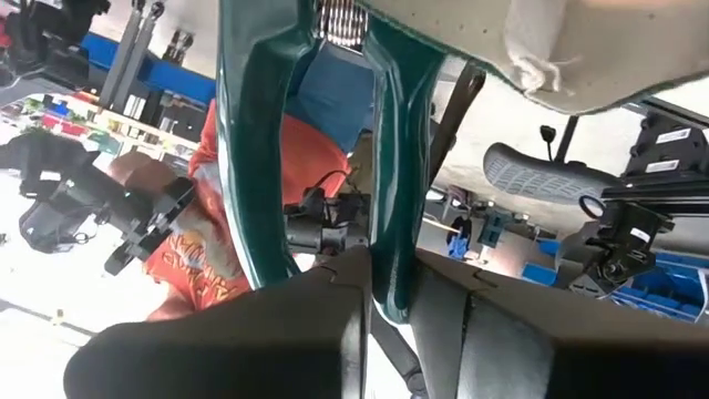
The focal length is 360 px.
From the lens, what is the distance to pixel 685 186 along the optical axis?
0.435m

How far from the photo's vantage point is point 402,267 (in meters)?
0.095

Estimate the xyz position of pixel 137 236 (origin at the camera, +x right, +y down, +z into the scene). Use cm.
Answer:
(-32.6, 5.3, 53.8)

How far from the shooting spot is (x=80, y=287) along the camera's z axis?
10.070 ft

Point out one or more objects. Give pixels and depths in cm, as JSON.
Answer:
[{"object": "pruning shears", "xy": [382, 166], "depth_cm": 8.9}]

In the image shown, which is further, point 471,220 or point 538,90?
point 471,220

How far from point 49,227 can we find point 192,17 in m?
3.479

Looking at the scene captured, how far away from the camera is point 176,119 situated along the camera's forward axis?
3553 mm

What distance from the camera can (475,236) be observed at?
5.409 metres

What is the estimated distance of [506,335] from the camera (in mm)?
50

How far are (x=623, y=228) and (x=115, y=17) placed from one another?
4.148 metres

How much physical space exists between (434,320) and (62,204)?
0.595 meters

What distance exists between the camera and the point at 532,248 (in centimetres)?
512.3

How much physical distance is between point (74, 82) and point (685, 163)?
2.975 feet

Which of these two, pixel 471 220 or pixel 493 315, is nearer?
pixel 493 315

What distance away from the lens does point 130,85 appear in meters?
3.424

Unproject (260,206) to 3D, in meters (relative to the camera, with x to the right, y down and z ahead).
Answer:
(-0.023, 0.001, 0.090)

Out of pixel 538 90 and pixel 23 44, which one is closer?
pixel 538 90
